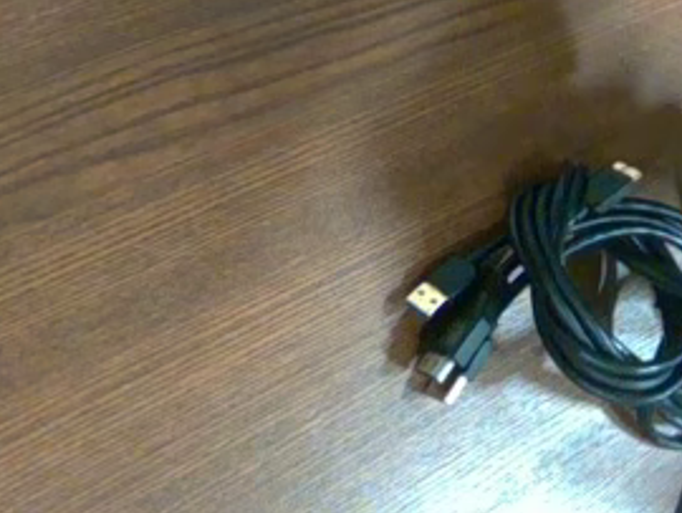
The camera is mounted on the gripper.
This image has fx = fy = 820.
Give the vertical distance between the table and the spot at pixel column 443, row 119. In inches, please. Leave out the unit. 0.0
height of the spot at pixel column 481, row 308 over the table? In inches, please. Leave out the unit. 0.6
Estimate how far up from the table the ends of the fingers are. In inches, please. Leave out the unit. 7.8
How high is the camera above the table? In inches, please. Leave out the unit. 11.5
